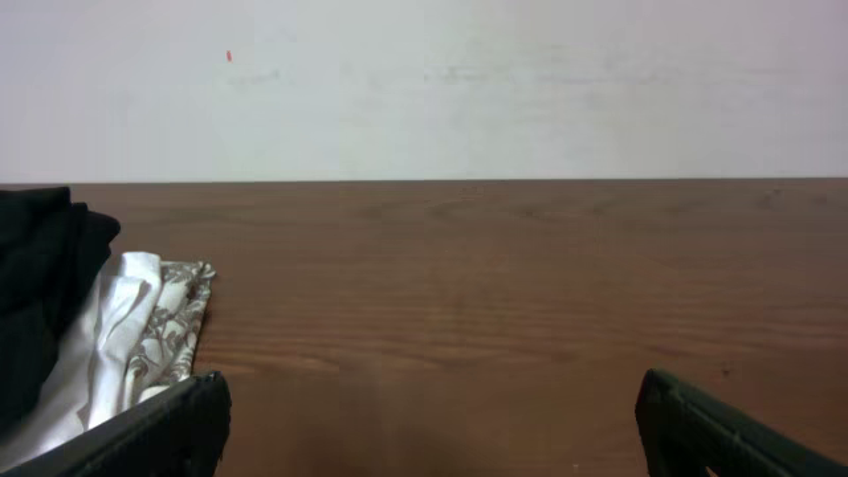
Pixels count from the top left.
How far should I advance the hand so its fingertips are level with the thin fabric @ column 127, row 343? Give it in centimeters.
Counting only the direction the gripper points, the thin fabric @ column 127, row 343 is ahead of the jaw tips by 13.9 cm.
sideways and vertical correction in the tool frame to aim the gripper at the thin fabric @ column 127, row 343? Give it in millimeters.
The in-plane displacement from the gripper axis to the thin fabric @ column 127, row 343 amounts to 187 mm left and 103 mm down.
